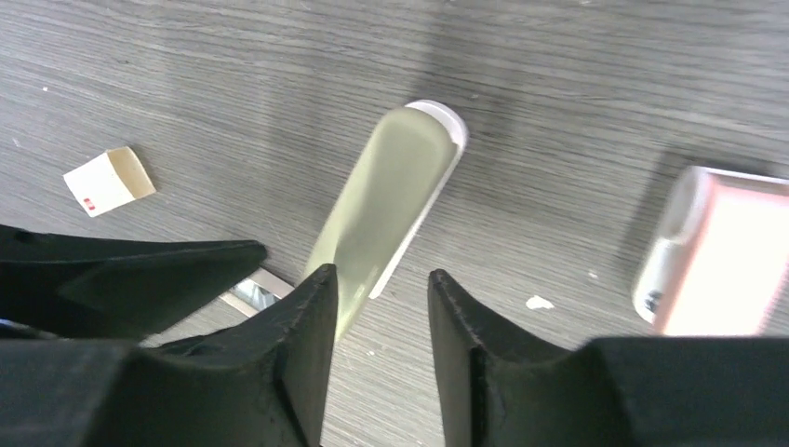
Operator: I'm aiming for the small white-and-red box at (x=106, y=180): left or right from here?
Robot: Left
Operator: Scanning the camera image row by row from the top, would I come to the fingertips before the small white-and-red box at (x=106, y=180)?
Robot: No
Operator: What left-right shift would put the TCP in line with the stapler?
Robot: Right: 0.4 centimeters
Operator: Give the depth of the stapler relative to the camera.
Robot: 13.9 centimeters
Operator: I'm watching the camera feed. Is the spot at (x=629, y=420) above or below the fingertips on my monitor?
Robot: Below
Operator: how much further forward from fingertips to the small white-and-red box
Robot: 9.4 centimeters
